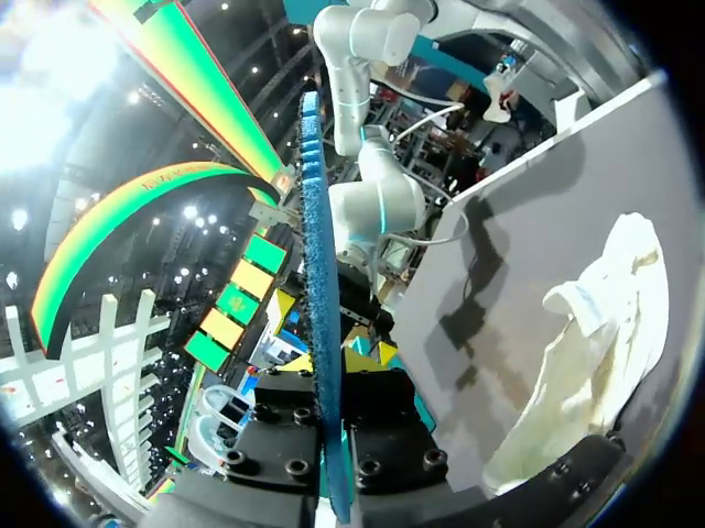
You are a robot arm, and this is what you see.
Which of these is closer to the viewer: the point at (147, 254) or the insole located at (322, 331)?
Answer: the insole located at (322, 331)
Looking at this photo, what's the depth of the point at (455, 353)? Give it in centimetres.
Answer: 40.2 centimetres
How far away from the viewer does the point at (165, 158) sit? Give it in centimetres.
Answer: 387.3 centimetres
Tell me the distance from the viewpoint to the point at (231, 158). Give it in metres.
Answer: 5.200 metres
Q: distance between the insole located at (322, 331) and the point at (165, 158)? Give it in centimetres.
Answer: 612.3 centimetres
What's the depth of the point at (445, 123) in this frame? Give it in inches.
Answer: 159.3 inches
